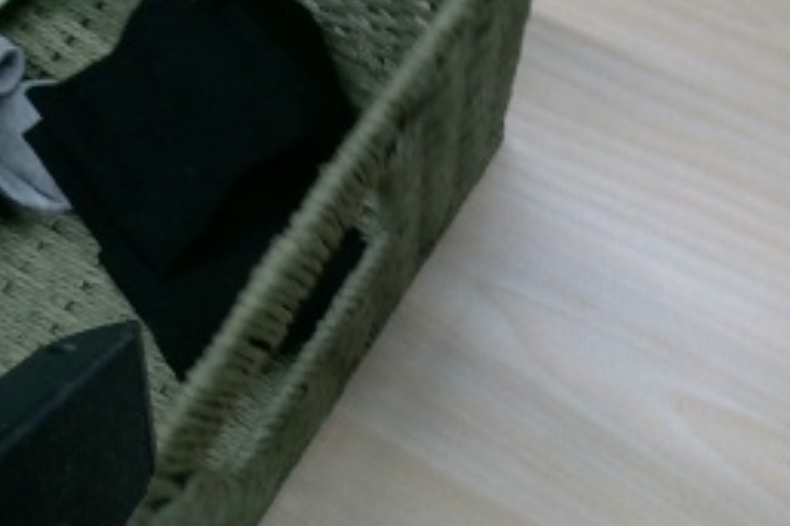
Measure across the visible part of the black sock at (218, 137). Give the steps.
Physical span ≈ 11.4 cm
Opposite edges: (99, 242), (323, 46)
Apparent span = √((323 - 99)² + (242 - 46)²) = 298 px
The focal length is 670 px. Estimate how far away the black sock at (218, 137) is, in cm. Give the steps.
Distance = focal length · physical span / apparent span = 670 · 11.4 / 298 = 25.6 cm
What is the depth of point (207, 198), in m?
0.23
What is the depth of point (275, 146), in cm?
22.1
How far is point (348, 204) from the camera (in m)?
0.15
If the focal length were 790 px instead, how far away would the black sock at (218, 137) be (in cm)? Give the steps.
Distance = focal length · physical span / apparent span = 790 · 11.4 / 298 = 30.2 cm
